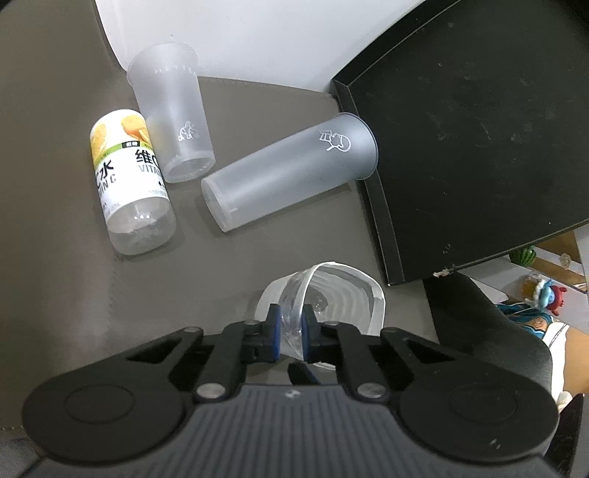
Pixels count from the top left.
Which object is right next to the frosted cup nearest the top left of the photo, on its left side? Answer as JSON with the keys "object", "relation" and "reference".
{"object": "labelled drink bottle", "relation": "next to", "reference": "frosted cup nearest the top left"}
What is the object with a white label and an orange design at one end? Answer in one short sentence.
It is a plastic drink bottle.
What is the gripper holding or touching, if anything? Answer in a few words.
A clear plastic cup
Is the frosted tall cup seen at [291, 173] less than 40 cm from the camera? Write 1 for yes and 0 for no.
1
